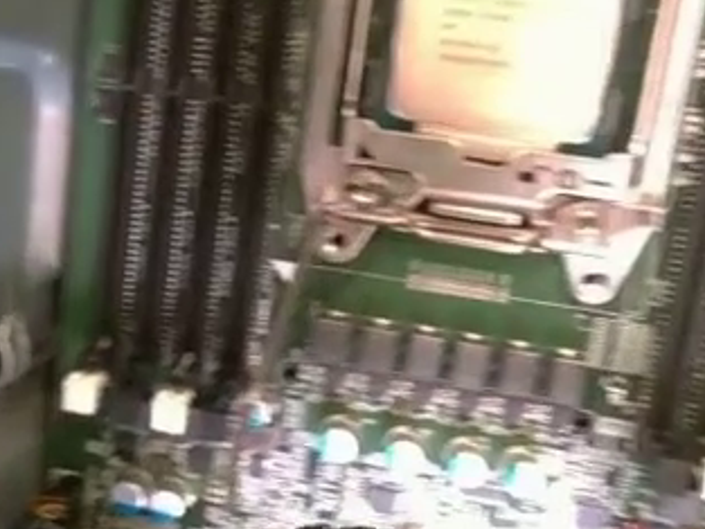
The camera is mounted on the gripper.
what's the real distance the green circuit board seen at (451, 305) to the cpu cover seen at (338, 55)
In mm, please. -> My estimate is 59 mm.
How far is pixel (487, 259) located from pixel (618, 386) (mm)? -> 40 mm
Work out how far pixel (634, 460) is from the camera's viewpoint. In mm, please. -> Pixel (634, 460) sits about 202 mm away.
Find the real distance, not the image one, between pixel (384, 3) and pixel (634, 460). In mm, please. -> It comes to 113 mm.
